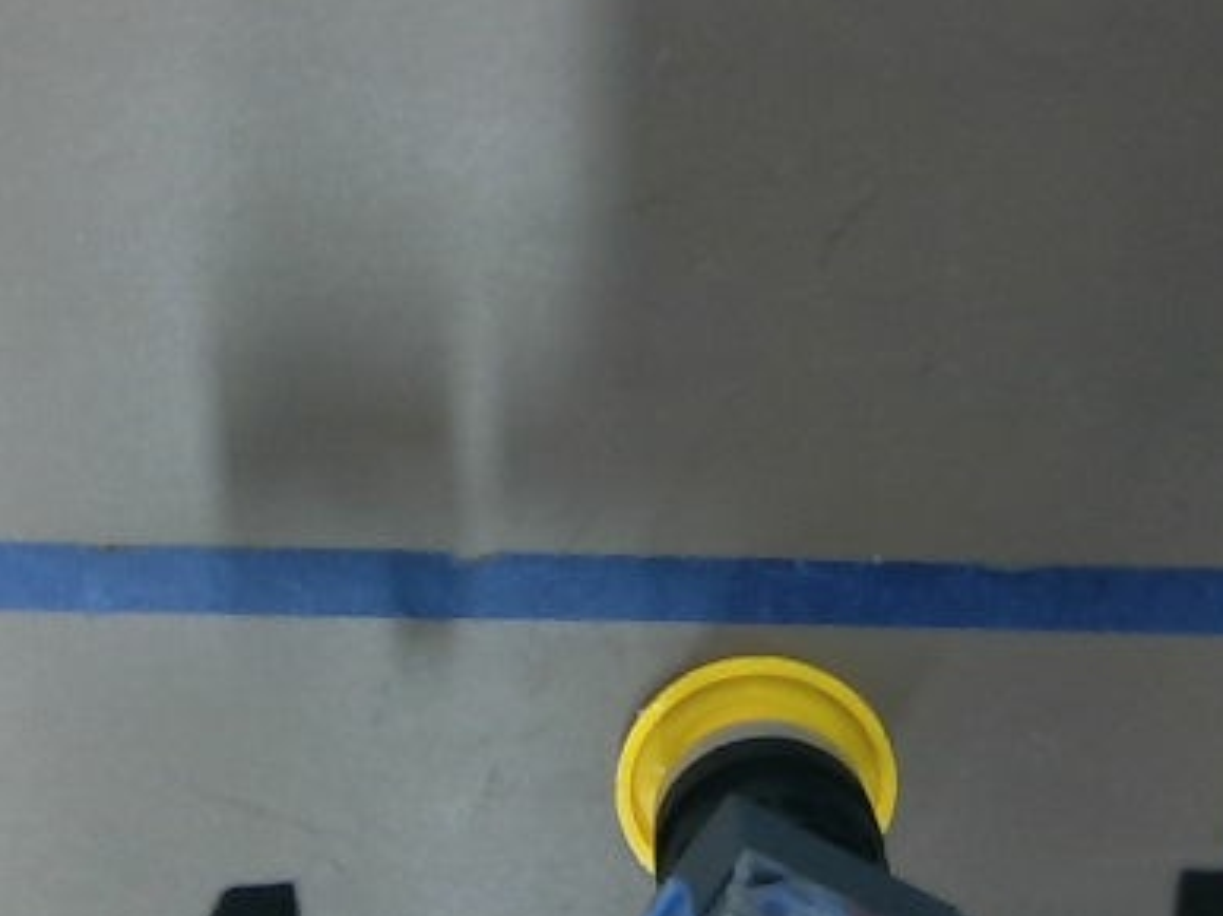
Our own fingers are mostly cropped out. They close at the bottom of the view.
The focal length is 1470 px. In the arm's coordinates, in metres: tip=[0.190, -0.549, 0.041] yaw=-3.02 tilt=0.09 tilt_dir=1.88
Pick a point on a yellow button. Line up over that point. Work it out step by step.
Yellow button: pixel (784, 889)
Spot straight below the gripper: (727, 910)
Offset right in the image ≈ 0.005 m
Offset up in the image ≈ 0.007 m
Image right, in the arm's axes = (cos(yaw), sin(yaw)) = (cos(-3.02), sin(-3.02)) = (-0.993, -0.121)
Image up, in the arm's axes = (-sin(yaw), cos(yaw)) = (0.121, -0.993)
Move = offset right · image right + offset up · image up = 0.005 · (-0.993, -0.121) + 0.007 · (0.121, -0.993) = (-0.004, -0.008) m
New position = tip + move = (0.190, -0.549) + (-0.004, -0.008) = (0.186, -0.557) m
Distance to move = √((-0.004)² + (-0.008)²) = 0.009 m
Lined up before moving (within 0.02 m)? 0.009 < 0.02, so yes
